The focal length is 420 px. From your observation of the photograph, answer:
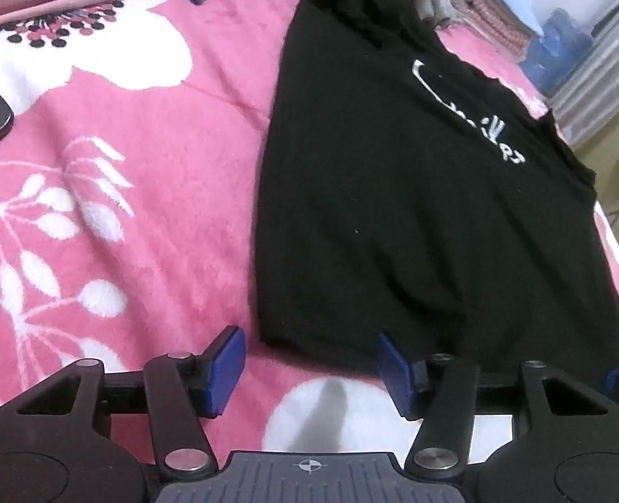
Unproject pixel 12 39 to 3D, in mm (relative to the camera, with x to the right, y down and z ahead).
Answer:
(-180, -126, 183)

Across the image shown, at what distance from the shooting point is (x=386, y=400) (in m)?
0.184

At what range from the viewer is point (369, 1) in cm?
40.4

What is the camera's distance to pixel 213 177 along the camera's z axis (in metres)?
0.205

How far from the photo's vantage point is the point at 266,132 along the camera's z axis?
241 mm

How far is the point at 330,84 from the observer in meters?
0.302

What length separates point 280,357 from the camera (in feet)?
0.564

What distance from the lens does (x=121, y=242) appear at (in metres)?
0.156

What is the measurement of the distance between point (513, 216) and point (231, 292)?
0.290 m

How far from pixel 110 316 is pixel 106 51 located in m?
0.169

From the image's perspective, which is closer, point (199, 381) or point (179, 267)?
point (199, 381)

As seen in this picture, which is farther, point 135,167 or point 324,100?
point 324,100

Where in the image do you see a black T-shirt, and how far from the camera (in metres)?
(427, 217), 0.280 metres

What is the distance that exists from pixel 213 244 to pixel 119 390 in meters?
0.099

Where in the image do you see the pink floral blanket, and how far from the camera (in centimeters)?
(96, 227), 15.3 centimeters

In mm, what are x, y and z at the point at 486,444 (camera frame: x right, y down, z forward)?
(96, 106, 199)

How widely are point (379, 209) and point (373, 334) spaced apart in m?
0.086

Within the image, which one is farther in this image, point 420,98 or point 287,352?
point 420,98

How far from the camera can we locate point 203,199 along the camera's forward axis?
0.194 metres
